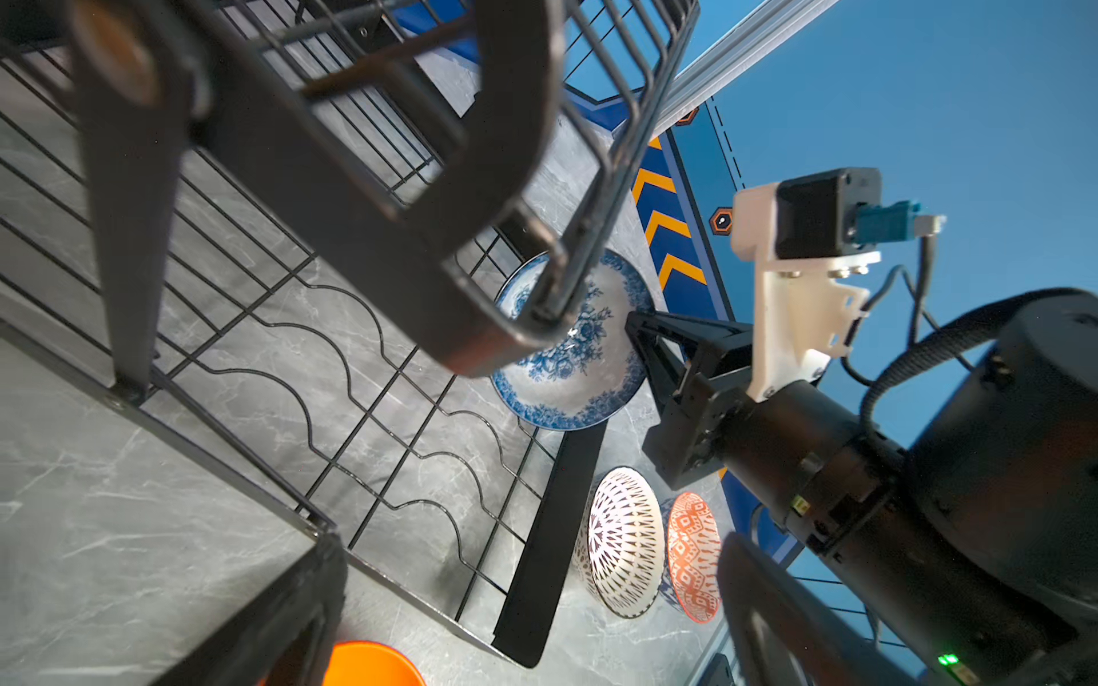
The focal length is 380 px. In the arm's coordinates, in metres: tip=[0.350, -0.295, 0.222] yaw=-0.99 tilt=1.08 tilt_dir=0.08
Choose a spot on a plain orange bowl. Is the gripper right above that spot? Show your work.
Plain orange bowl: pixel (363, 663)
Going straight down, the gripper lands at: (302, 538)
Offset right in the image ≈ 0.030 m
Offset up in the image ≈ -0.056 m
Image right, in the arm's axes = (cos(yaw), sin(yaw)) = (cos(-0.99), sin(-0.99)) = (0.549, -0.836)
Image up, in the arm's axes = (-sin(yaw), cos(yaw)) = (0.836, 0.549)
Move = offset right × image right + offset up × image up = 0.030 × (0.549, -0.836) + (-0.056) × (0.836, 0.549) = (-0.030, -0.056) m
Goal = tip + move = (0.350, -0.295) + (-0.030, -0.056) = (0.320, -0.351) m
Length of the move = √((-0.030)² + (-0.056)²) = 0.064 m
Lined up (within 0.02 m)? 0.064 ≥ 0.02, so no
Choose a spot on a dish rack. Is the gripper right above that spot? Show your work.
Dish rack: pixel (253, 191)
Going straight down, the gripper lands at: (302, 538)
Offset right in the image ≈ -0.072 m
Offset up in the image ≈ 0.041 m
Image right, in the arm's axes = (cos(yaw), sin(yaw)) = (cos(-0.99), sin(-0.99)) = (0.549, -0.836)
Image up, in the arm's axes = (-sin(yaw), cos(yaw)) = (0.836, 0.549)
Move = offset right × image right + offset up × image up = -0.072 × (0.549, -0.836) + 0.041 × (0.836, 0.549) = (-0.005, 0.083) m
Goal = tip + move = (0.350, -0.295) + (-0.005, 0.083) = (0.345, -0.212) m
Length of the move = √((-0.005)² + 0.083²) = 0.083 m
Lined up (within 0.02 m)? 0.083 ≥ 0.02, so no
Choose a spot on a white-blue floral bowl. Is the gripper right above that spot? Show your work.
White-blue floral bowl: pixel (573, 382)
Going straight down, the gripper lands at: (302, 538)
Offset right in the image ≈ 0.142 m
Offset up in the image ≈ 0.097 m
Image right, in the arm's axes = (cos(yaw), sin(yaw)) = (cos(-0.99), sin(-0.99)) = (0.549, -0.836)
Image up, in the arm's axes = (-sin(yaw), cos(yaw)) = (0.836, 0.549)
Move = offset right × image right + offset up × image up = 0.142 × (0.549, -0.836) + 0.097 × (0.836, 0.549) = (0.159, -0.065) m
Goal = tip + move = (0.350, -0.295) + (0.159, -0.065) = (0.509, -0.360) m
Length of the move = √(0.159² + (-0.065)²) = 0.172 m
Lined up (within 0.02 m)? 0.172 ≥ 0.02, so no
